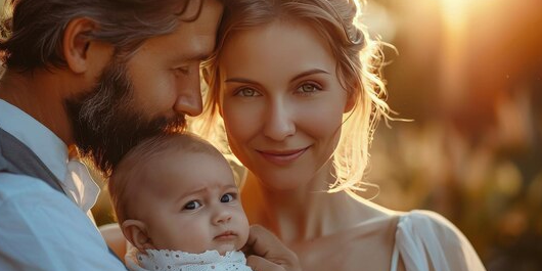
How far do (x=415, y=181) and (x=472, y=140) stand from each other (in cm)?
64

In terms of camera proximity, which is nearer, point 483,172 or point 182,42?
point 182,42

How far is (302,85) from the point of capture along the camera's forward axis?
10.5ft

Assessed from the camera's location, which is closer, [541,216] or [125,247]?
[125,247]

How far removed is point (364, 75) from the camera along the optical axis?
3.44 m

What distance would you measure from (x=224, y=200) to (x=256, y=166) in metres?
0.47

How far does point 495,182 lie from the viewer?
689cm

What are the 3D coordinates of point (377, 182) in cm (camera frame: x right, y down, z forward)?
(89, 39, 751)

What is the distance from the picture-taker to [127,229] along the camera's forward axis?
9.32 ft

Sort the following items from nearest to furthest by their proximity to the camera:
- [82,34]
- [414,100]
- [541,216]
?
[82,34] < [541,216] < [414,100]

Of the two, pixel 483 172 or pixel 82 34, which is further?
pixel 483 172

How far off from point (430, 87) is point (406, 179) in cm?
119

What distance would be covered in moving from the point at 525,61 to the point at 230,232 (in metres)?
5.07

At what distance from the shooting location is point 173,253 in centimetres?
274

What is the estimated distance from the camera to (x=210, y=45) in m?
2.94

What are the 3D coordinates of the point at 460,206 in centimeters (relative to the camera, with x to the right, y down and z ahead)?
(145, 54, 692)

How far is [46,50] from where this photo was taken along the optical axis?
2746 millimetres

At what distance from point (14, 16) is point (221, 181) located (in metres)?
0.85

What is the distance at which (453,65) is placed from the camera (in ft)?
26.2

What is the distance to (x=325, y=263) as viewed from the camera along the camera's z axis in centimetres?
347

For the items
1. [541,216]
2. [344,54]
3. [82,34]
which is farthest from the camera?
[541,216]

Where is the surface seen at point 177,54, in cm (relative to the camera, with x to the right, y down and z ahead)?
(-30, -26, 288)

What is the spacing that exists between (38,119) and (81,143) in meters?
0.19
